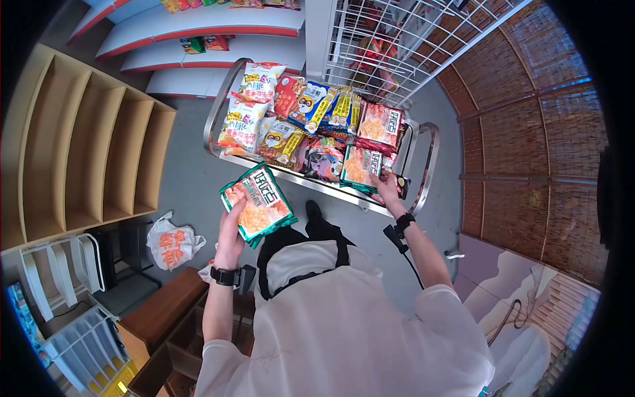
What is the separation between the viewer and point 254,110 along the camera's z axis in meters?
0.55

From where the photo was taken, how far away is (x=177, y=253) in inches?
54.74

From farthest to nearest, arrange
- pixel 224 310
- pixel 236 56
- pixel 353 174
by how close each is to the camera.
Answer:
pixel 236 56 > pixel 353 174 > pixel 224 310

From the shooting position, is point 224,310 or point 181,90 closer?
point 224,310

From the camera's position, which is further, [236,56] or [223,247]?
[236,56]

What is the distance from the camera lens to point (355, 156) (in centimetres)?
62.9

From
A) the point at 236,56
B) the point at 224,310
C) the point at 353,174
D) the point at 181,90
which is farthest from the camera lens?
the point at 181,90

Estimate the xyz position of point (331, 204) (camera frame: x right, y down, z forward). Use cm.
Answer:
(18.7, 4.0, 140.6)

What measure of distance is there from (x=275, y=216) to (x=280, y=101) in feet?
1.30

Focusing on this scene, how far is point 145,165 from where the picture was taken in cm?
118.7

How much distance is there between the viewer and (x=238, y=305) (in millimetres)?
882

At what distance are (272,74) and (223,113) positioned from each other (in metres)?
0.20

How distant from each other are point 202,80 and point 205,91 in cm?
10.7

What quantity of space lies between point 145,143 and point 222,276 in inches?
53.37

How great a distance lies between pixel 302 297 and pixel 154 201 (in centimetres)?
167.2

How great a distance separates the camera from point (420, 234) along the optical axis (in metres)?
0.43

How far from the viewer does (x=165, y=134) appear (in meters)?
1.29

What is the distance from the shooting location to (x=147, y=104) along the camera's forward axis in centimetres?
97.5

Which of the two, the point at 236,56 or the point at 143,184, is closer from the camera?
the point at 236,56

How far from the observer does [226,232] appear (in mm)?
394

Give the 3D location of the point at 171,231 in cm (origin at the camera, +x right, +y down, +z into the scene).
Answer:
(-119.0, 28.9, 152.3)

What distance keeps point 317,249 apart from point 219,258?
0.23 metres

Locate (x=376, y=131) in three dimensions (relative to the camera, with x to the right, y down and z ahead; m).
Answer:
(0.214, -0.199, 0.553)
